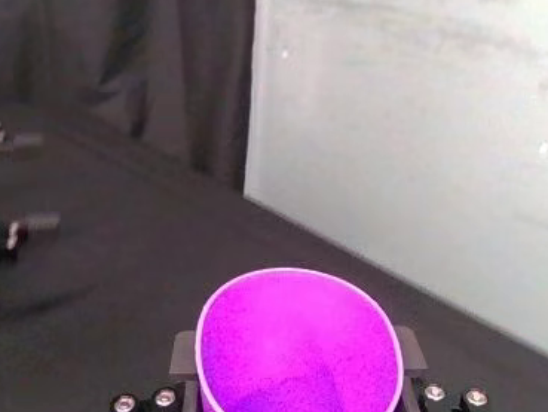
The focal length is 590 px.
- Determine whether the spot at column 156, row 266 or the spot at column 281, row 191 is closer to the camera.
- the spot at column 156, row 266
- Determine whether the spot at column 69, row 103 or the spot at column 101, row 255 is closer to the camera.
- the spot at column 101, row 255
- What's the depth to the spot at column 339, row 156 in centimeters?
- 87.2cm
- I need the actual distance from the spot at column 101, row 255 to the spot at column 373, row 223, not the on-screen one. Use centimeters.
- 47.6cm
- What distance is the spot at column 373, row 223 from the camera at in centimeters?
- 86.4cm
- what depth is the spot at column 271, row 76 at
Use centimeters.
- 92.0cm
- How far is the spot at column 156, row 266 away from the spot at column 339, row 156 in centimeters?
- 45.6cm
